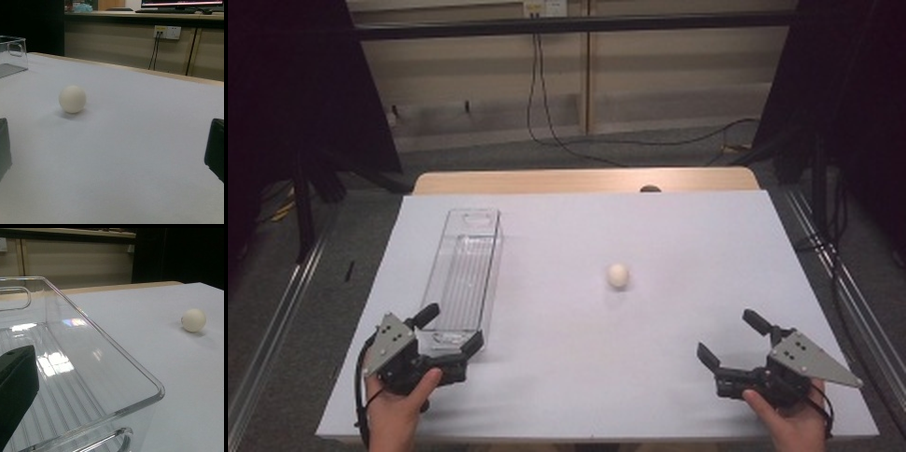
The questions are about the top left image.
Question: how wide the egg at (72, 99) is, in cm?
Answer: 3.8

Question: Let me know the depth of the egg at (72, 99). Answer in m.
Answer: 0.281

